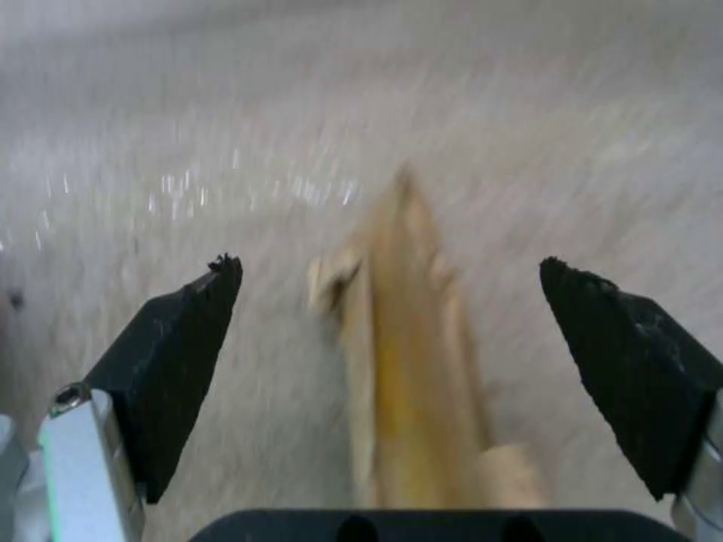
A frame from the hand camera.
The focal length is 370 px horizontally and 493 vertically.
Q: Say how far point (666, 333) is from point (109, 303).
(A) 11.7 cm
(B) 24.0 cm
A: B
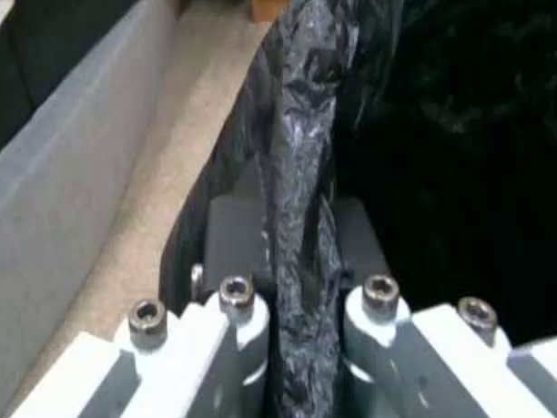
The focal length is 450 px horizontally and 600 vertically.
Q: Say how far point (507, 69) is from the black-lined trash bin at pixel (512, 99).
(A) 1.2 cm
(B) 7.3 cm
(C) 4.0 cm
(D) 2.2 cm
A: A
